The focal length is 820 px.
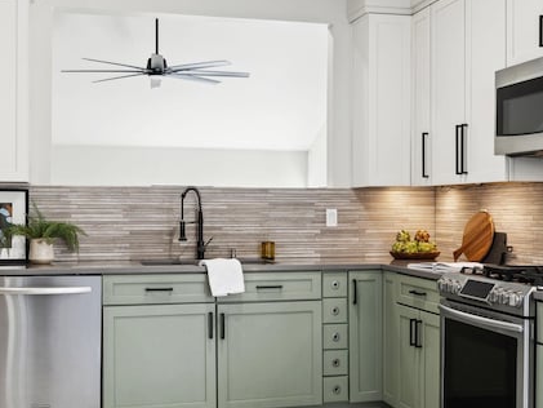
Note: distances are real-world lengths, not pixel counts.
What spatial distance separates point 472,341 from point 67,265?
222 cm

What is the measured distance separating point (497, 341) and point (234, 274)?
5.12 ft

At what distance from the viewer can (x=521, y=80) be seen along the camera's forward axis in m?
3.69

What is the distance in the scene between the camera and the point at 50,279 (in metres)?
4.24

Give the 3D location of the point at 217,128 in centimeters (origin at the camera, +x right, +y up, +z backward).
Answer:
(-62, 86, -944)

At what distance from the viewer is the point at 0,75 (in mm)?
4403

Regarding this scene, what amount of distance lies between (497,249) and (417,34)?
1.37 metres

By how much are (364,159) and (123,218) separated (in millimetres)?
1486

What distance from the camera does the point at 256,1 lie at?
5082mm

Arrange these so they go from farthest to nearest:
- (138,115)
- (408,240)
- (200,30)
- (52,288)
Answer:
1. (138,115)
2. (200,30)
3. (408,240)
4. (52,288)

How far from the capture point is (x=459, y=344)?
3682 mm

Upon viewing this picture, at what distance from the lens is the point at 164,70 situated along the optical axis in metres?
6.80

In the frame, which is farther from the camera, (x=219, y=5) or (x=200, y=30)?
(x=200, y=30)

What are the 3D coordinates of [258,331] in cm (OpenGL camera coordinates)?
(-7, -70, -451)

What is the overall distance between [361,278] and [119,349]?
1.39m

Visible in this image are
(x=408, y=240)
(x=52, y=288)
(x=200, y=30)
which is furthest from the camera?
(x=200, y=30)

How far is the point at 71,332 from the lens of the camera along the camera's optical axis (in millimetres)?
4241

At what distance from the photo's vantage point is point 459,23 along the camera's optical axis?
435 cm

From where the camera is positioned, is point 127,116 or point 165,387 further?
point 127,116

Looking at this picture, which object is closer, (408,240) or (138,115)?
(408,240)

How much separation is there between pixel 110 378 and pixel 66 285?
1.78ft

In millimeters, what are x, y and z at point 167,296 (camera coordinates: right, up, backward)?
(-555, -490, -4378)

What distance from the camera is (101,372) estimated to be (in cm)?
431
